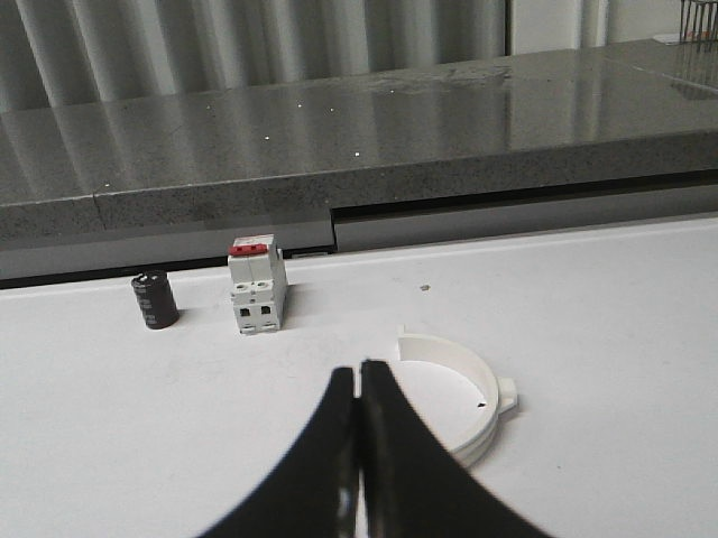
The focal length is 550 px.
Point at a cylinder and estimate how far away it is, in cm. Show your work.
Position in the image: (153, 291)
Opposite edges: (146, 271), (165, 327)
Apparent size = sqrt((165 - 146)**2 + (327 - 271)**2) = 59 px
Physical size ~ 5.2 cm
Distance = focal length * physical size / apparent size = 550 * 5.2 / 59 = 48.5 cm
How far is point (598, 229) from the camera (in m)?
0.583
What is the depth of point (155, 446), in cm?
37.1
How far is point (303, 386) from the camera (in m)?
0.409
